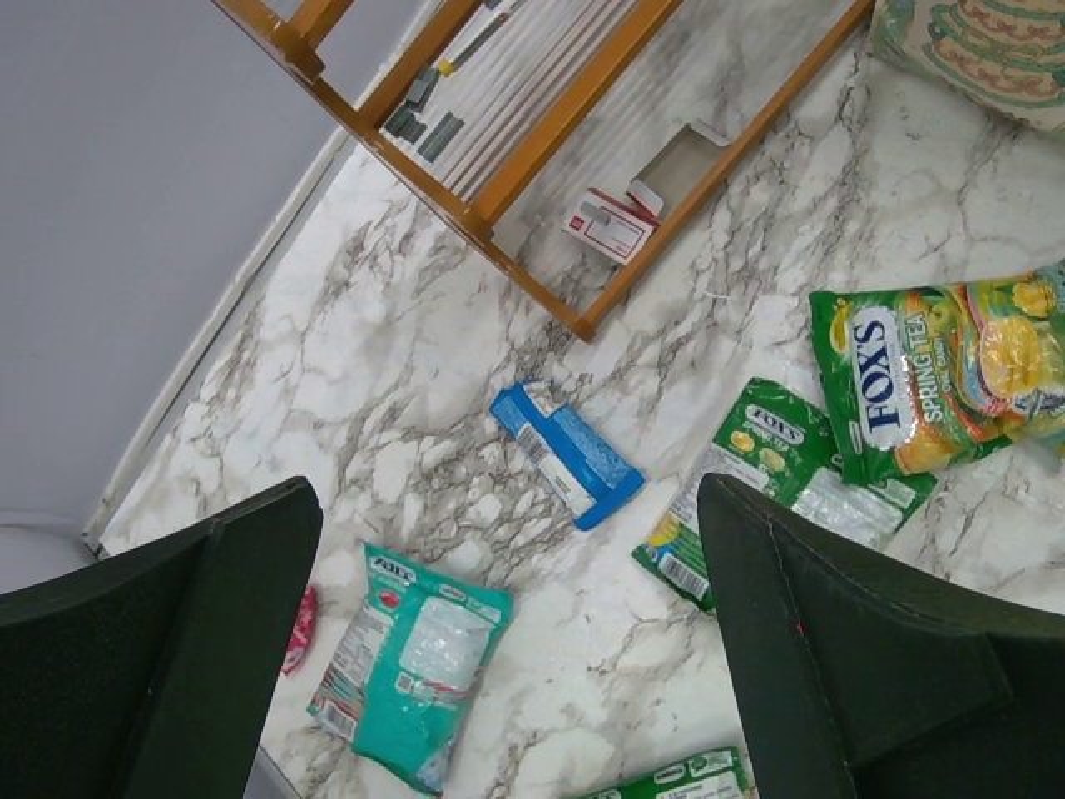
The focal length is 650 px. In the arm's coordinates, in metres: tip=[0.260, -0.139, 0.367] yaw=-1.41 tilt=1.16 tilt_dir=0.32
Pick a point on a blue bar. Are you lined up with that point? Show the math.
Blue bar: pixel (566, 453)
Going straight down, the gripper lands at: (698, 550)
Error right in the image: about -0.090 m
Error up in the image: about 0.073 m
Image right, in the arm's axes = (cos(yaw), sin(yaw)) = (cos(-1.41), sin(-1.41)) = (0.160, -0.987)
Image up, in the arm's axes = (-sin(yaw), cos(yaw)) = (0.987, 0.160)
Move = error right * image right + error up * image up = -0.090 * (0.160, -0.987) + 0.073 * (0.987, 0.160) = (0.058, 0.101) m
Target = tip + move = (0.260, -0.139) + (0.058, 0.101) = (0.318, -0.038) m
Length of the move = sqrt(0.058^2 + 0.101^2) = 0.116 m
Lined up (within 0.02 m)? 0.116 >= 0.02, so no
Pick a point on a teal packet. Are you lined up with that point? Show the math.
Teal packet: pixel (408, 683)
Going straight down, the gripper lands at: (698, 550)
Error right in the image: about -0.214 m
Error up in the image: about -0.094 m
Image right, in the arm's axes = (cos(yaw), sin(yaw)) = (cos(-1.41), sin(-1.41)) = (0.160, -0.987)
Image up, in the arm's axes = (-sin(yaw), cos(yaw)) = (0.987, 0.160)
Move = error right * image right + error up * image up = -0.214 * (0.160, -0.987) + (-0.094) * (0.987, 0.160) = (-0.127, 0.196) m
Target = tip + move = (0.260, -0.139) + (-0.127, 0.196) = (0.133, 0.057) m
Length of the move = sqrt((-0.127)^2 + 0.196^2) = 0.234 m
Lined up (within 0.02 m)? 0.234 >= 0.02, so no
